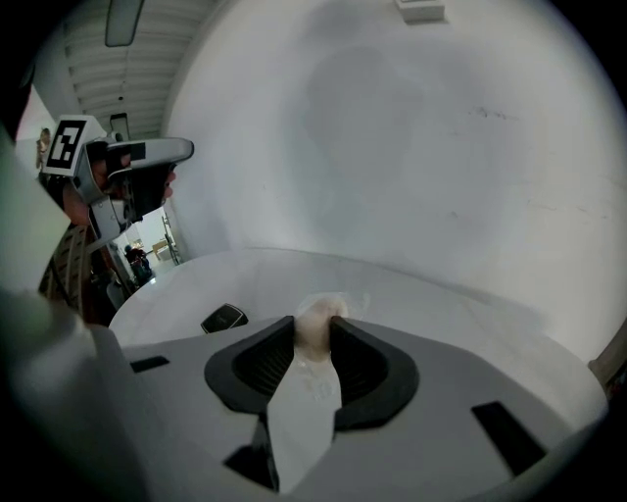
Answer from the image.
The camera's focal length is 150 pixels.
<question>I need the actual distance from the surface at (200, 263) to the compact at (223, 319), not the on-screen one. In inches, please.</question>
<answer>17.3 in</answer>
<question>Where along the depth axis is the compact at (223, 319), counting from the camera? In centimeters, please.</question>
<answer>22.1 cm</answer>
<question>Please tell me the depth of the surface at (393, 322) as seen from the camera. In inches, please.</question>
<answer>8.1 in</answer>
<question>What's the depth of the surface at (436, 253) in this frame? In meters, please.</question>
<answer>0.262 m</answer>
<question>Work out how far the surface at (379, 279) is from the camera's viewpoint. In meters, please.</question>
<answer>0.300 m</answer>
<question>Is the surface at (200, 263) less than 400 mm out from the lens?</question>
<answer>No</answer>
